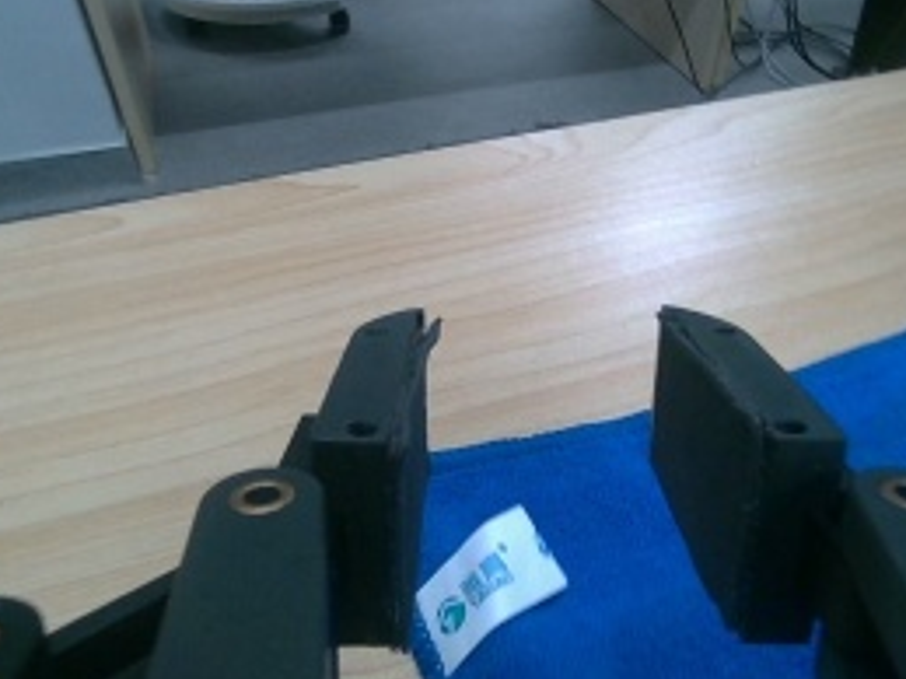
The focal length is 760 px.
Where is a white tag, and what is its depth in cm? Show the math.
Pixel: (498, 579)
Opposite edges: (429, 627), (541, 543)
Span in the image = √((541 − 429)² + (627 − 543)²) = 140 px
Real span ≈ 3.2 cm
Depth = focal length × real span / span in the image = 760 × 3.2 / 140 = 17.4 cm
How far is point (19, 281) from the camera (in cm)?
24.9
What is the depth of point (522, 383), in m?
0.221
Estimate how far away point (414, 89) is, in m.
1.581
